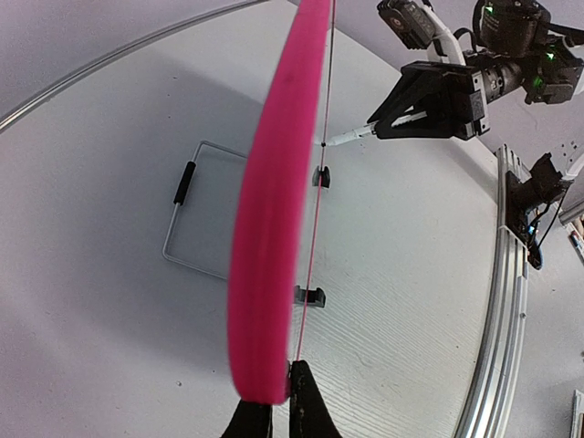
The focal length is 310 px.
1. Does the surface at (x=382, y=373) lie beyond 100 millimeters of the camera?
yes
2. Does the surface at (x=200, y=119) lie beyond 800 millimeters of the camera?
no
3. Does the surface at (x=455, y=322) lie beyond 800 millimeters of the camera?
no
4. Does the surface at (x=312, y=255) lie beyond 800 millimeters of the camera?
no
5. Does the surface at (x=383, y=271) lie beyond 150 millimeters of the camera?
yes
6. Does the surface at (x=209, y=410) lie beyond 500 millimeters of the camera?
no
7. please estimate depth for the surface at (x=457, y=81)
approx. 236 millimeters
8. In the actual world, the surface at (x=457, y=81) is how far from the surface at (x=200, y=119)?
approx. 308 millimeters
